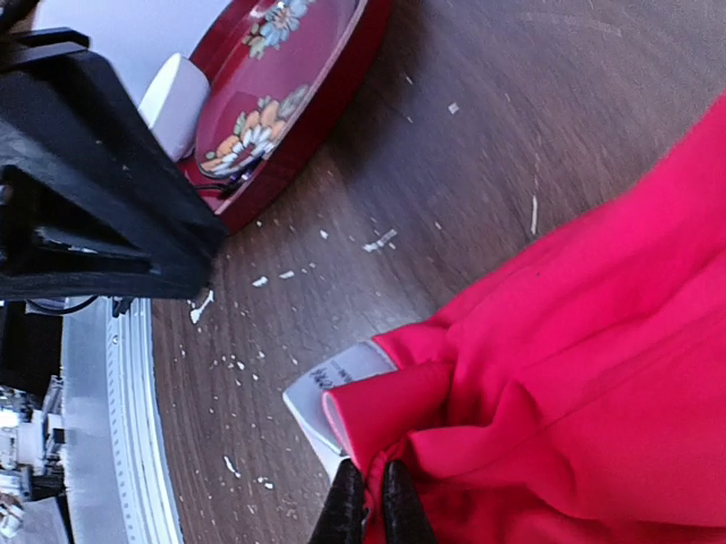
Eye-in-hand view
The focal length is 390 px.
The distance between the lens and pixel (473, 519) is 0.08 meters.
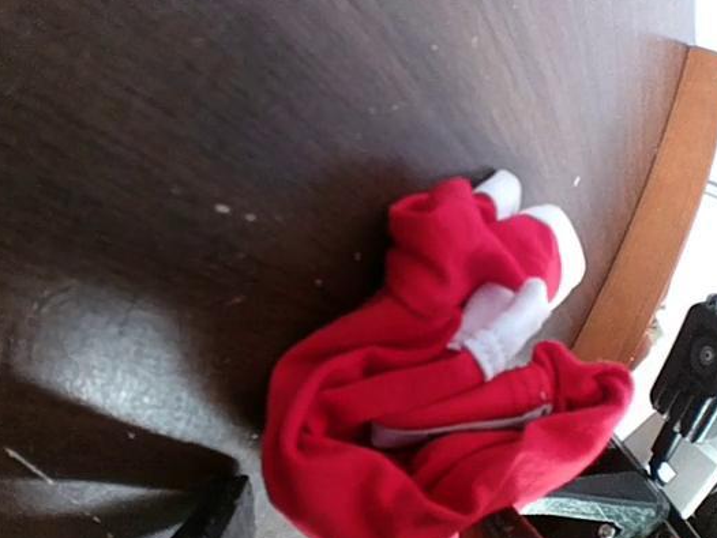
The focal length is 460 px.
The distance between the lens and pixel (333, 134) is 0.07 meters.
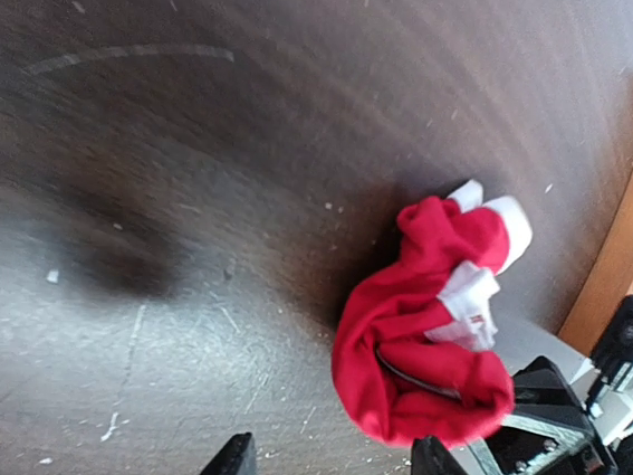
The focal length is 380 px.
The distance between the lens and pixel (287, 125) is 0.11 meters.
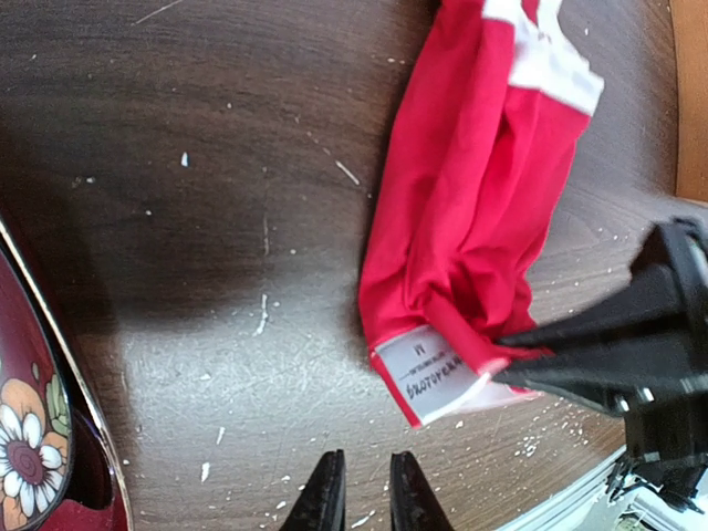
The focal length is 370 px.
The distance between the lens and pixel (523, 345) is 0.13 meters.
